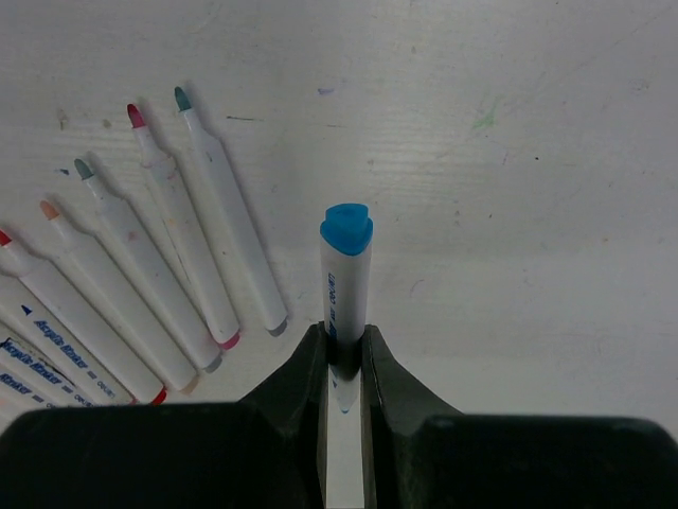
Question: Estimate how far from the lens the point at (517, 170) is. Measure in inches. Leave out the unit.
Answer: 6.7

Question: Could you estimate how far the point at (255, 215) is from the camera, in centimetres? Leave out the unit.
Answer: 17.3

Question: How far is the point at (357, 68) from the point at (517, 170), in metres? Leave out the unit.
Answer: 0.077

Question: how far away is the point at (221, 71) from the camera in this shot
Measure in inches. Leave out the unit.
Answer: 5.6

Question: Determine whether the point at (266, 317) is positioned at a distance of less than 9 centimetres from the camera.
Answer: no

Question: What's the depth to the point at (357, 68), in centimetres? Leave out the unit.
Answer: 14.6

